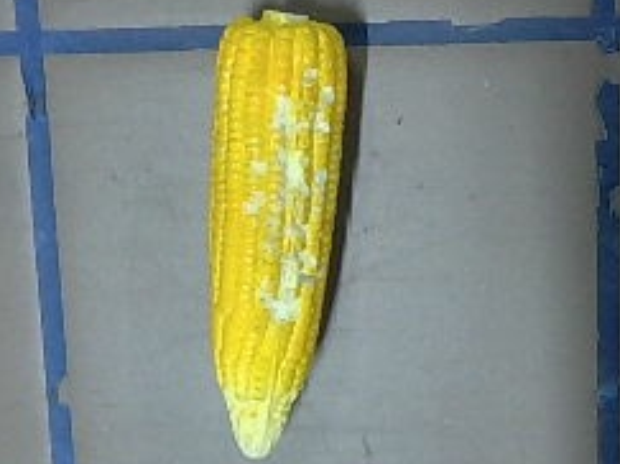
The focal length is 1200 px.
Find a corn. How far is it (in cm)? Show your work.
Location: (279, 87)
Edge pixels: (256, 457), (286, 12)
Size in the image = √((286 − 256)² + (457 − 12)²) = 446 px
Real size ≈ 17.6 cm
Depth = focal length × real size ÷ size in the image = 1200 × 17.6 ÷ 446 = 47.4 cm
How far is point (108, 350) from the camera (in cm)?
50.8
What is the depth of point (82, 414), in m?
0.513
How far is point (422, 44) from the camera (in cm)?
48.0
